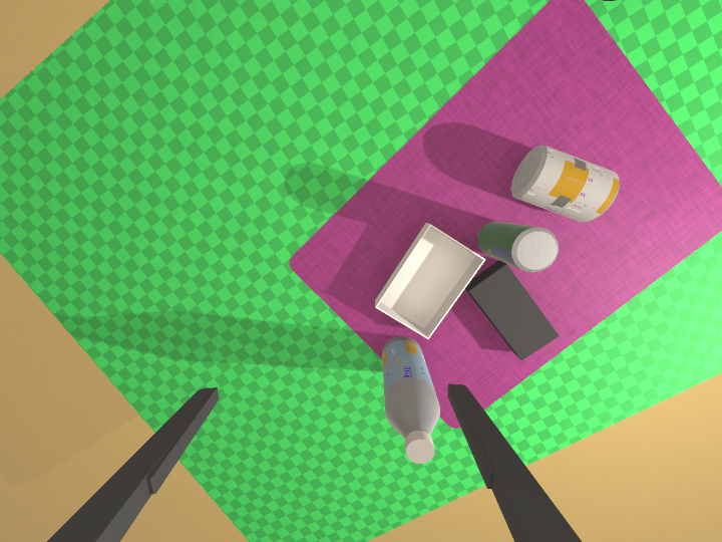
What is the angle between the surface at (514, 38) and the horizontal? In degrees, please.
2°.
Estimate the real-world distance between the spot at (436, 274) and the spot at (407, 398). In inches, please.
8 inches.
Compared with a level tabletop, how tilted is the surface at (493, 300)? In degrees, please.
0°.
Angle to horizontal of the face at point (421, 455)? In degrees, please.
0°.
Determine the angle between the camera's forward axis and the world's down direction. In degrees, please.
12°.
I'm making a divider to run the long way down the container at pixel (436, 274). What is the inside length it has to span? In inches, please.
6 inches.
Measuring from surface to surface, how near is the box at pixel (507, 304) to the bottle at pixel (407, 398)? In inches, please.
5 inches.
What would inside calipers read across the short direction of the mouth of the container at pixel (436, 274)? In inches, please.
4 inches.
